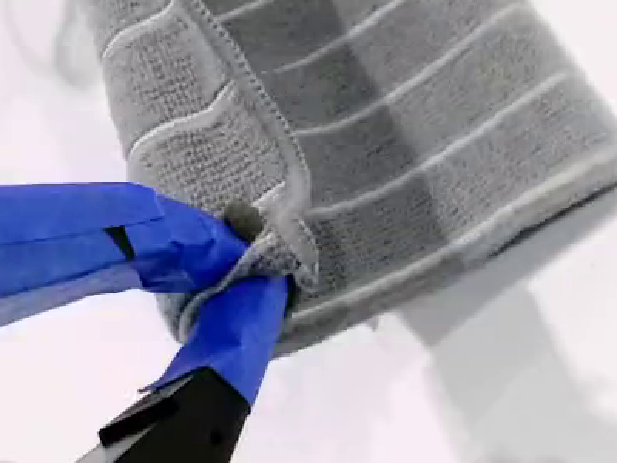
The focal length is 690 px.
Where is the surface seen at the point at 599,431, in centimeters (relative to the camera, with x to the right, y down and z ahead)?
(8.9, 6.1, 21.5)

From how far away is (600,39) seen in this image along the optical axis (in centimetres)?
20.1

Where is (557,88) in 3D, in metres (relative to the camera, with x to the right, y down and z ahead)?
(0.072, -0.041, 0.199)

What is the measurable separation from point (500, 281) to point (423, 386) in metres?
0.049

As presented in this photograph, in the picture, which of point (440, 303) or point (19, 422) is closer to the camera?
point (440, 303)

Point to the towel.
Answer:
[369, 70]

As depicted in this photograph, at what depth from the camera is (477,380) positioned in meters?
0.236

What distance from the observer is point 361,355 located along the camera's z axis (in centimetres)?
26.2

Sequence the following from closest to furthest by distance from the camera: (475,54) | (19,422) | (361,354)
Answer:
(475,54) → (361,354) → (19,422)

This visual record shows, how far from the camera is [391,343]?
253 millimetres

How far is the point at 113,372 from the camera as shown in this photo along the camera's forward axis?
1.031ft

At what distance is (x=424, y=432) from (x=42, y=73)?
25.8 cm

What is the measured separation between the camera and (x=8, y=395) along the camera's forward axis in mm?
345

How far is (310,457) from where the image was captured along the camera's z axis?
0.279 m

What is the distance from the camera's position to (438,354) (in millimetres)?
243

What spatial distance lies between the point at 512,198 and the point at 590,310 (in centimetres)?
4.5

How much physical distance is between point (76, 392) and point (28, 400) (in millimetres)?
31

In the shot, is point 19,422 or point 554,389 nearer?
point 554,389
